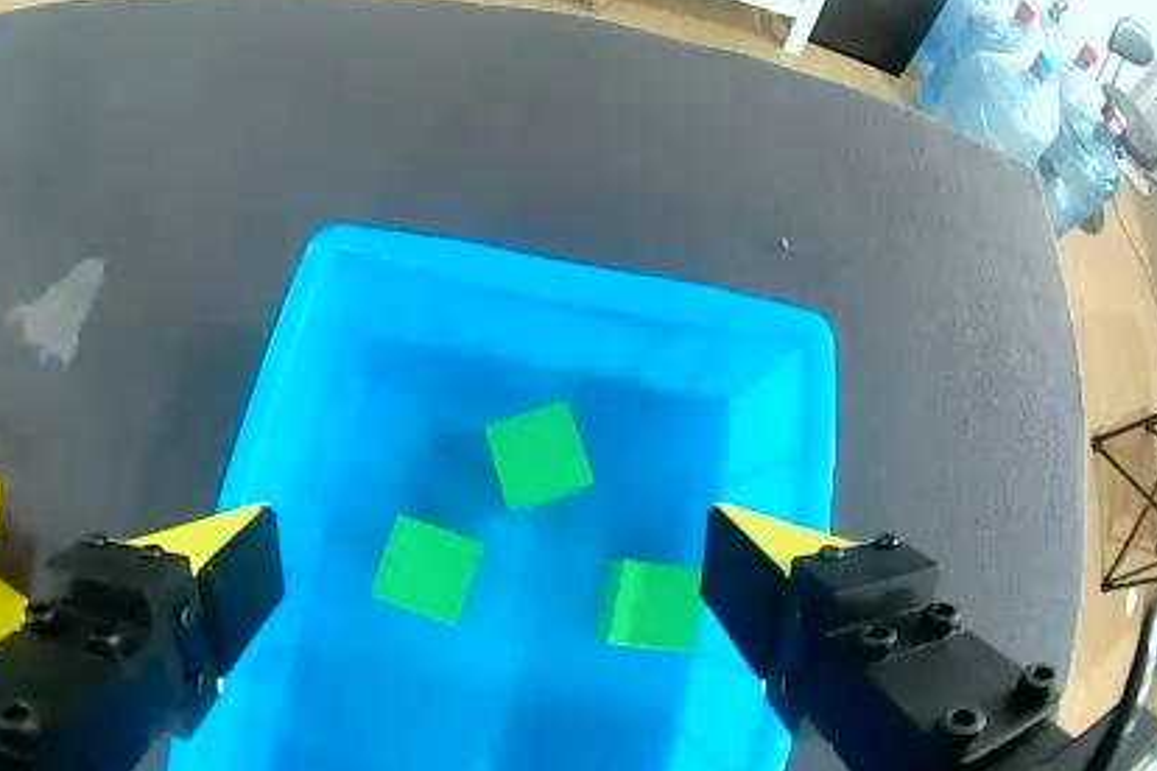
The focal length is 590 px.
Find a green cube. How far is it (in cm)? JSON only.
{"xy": [540, 459], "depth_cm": 18.6}
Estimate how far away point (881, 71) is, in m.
1.280
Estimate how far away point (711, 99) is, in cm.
29.7
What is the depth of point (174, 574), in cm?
6.4
